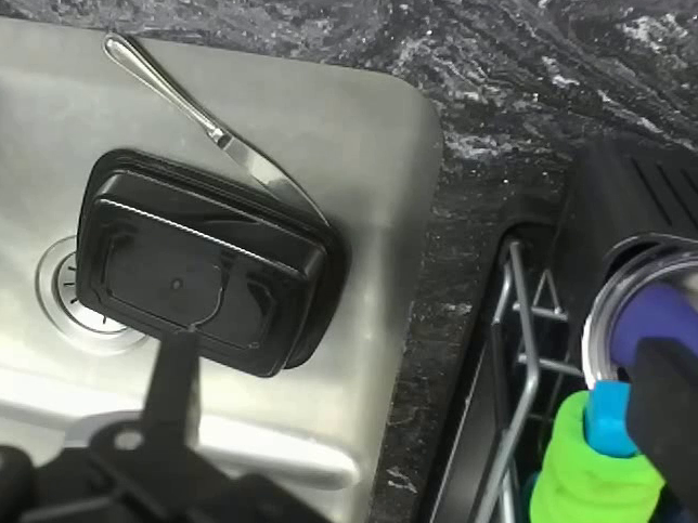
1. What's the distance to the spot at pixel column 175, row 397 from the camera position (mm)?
127 mm
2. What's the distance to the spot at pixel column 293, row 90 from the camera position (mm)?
585 mm
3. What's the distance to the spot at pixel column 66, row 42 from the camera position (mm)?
586 mm
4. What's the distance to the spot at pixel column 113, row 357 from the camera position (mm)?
721 mm
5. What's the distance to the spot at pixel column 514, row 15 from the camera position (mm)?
406 mm
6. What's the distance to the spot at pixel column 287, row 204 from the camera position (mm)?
632 mm
